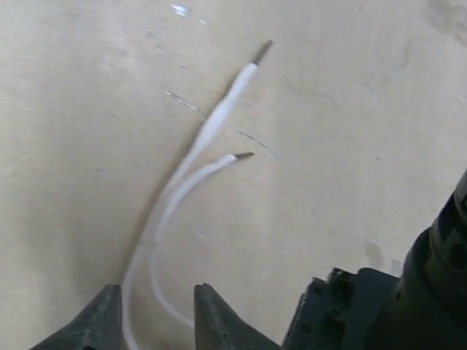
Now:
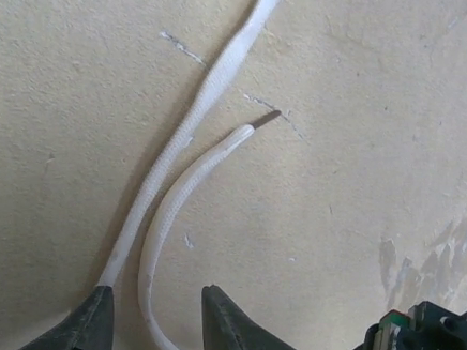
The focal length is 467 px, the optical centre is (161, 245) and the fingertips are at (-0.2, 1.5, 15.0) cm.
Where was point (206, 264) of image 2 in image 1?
[213, 251]
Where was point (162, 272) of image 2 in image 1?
[180, 253]
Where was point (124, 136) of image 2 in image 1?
[147, 157]
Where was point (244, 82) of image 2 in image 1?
[229, 122]
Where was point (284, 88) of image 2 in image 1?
[259, 124]
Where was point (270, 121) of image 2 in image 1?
[251, 147]
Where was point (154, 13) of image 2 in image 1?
[162, 81]
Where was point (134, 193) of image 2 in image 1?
[156, 195]
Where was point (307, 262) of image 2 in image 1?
[300, 256]
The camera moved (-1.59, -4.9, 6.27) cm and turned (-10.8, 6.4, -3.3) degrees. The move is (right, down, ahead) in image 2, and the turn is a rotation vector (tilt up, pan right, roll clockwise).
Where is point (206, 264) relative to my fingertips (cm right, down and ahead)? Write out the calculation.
In image 1: (213, 251)
Lens distortion: small
Without the rotation = (213, 251) rotated by (10.8, -6.4, 3.3) degrees = (163, 164)
Disparity in y = 164 - 264 = -100 px
Pixels from centre = 164 - 245 = -81 px
Depth = (focal length * move down - pixels from centre * move ahead) / disparity = (467 * (-4.9) - (-81) * 6.27) / (-100) = (-2288.3 - (-507.87)) / (-100) = -1780.43 / (-100) = 17.8 cm
Right of the camera = (x - centre x) * depth / focal length = (206 - 161) * 17.8 / 467 = 1.7 cm
Down from the camera = (y - centre y) * depth / focal length = (264 - 245) * 17.8 / 467 = 0.7 cm
Offset = (right, down, depth) - fingertips = (1.7, 0.7, 17.8) - (-0.2, 1.5, 15.0) = (1.9, -0.8, 2.8) cm
Would closing now pinch that exact spot? no
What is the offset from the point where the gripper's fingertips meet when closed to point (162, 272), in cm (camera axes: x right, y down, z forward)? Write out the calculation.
In image 1: (180, 253)
Lens distortion: small
Without the rotation = (180, 253) rotated by (10.8, -6.4, 3.3) degrees = (130, 164)
Disparity in y = 164 - 272 = -108 px
Pixels from centre = 164 - 245 = -81 px
Depth = (focal length * move down - pixels from centre * move ahead) / disparity = (467 * (-4.9) - (-81) * 6.27) / (-108) = (-2288.3 - (-507.87)) / (-108) = -1780.43 / (-108) = 16.5 cm
Right of the camera = (x - centre x) * depth / focal length = (162 - 161) * 16.5 / 467 = 0.0 cm
Down from the camera = (y - centre y) * depth / focal length = (272 - 245) * 16.5 / 467 = 1.0 cm
Offset = (right, down, depth) - fingertips = (0.0, 1.0, 16.5) - (-0.2, 1.5, 15.0) = (0.2, -0.5, 1.5) cm
Would closing now pinch that exact spot? maybe
